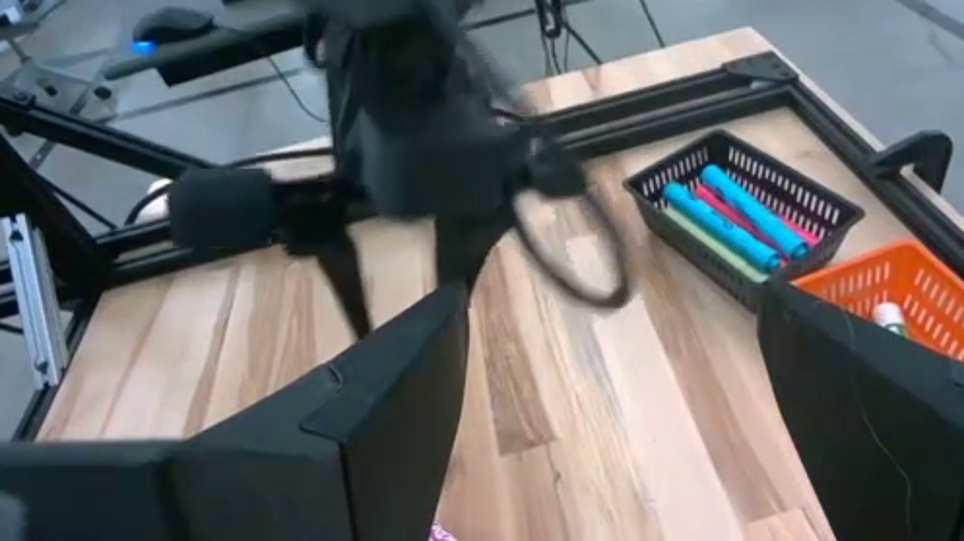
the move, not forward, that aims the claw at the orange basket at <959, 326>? The move is 0.249 m right and 0.163 m down.
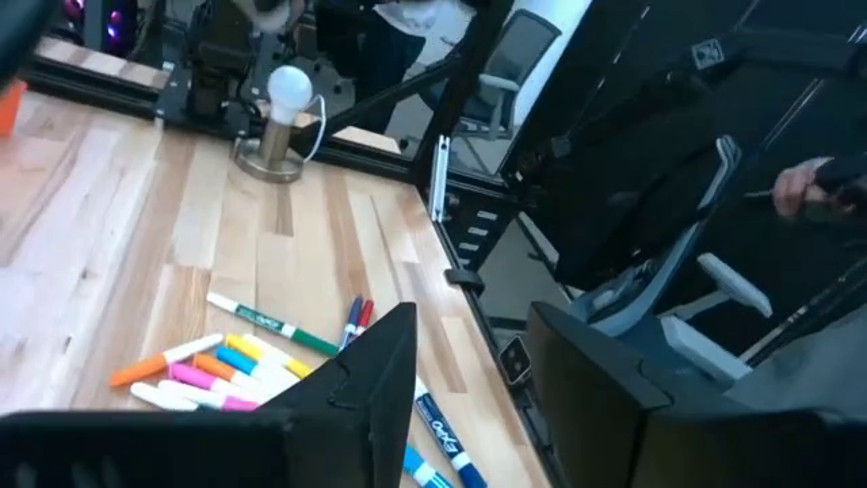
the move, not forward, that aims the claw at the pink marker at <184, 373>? The move is 0.212 m left and 0.157 m down.
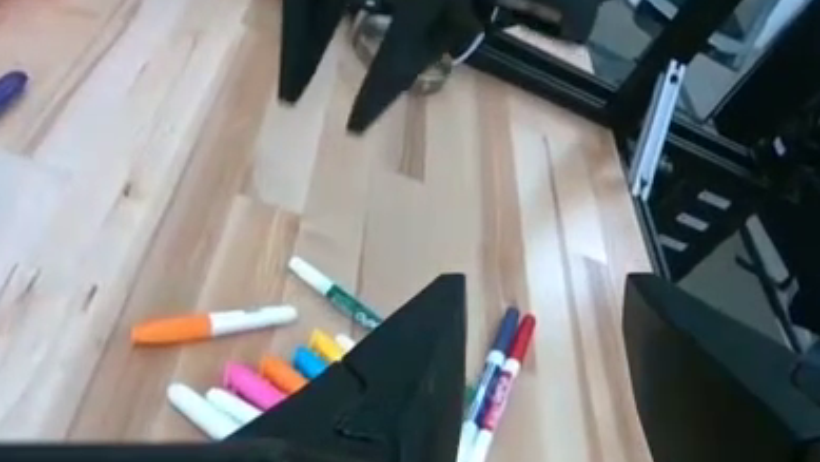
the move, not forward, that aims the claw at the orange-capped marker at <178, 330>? The move is 0.170 m left and 0.130 m down.
